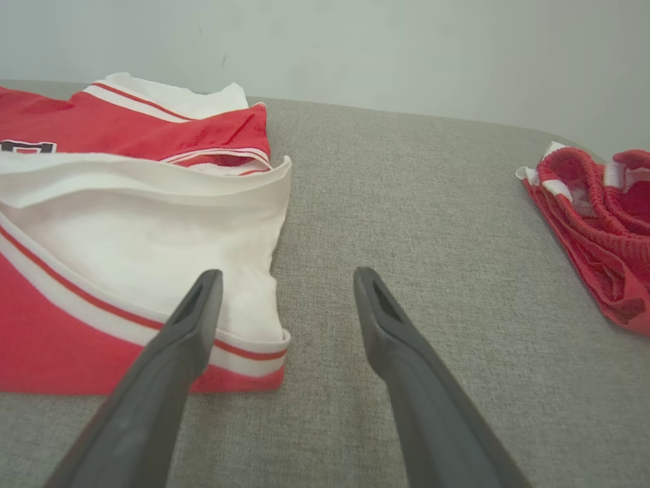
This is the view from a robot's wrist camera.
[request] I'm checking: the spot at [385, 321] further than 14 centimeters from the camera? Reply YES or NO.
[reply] NO.
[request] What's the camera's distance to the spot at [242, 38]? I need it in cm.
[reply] 50.7 centimeters.
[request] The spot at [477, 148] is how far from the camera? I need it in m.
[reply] 0.319 meters.
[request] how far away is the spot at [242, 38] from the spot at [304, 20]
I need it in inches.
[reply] 3.8 inches.
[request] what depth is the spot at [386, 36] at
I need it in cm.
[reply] 50.7 centimeters.
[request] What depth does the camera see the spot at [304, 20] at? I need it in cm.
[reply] 49.4 centimeters.
